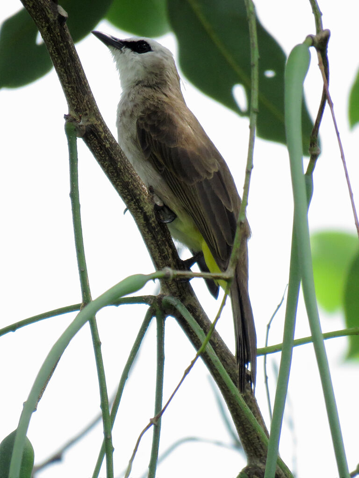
the bird z distance from camera	46.6 centimeters
the bird overall length	20.0 centimeters
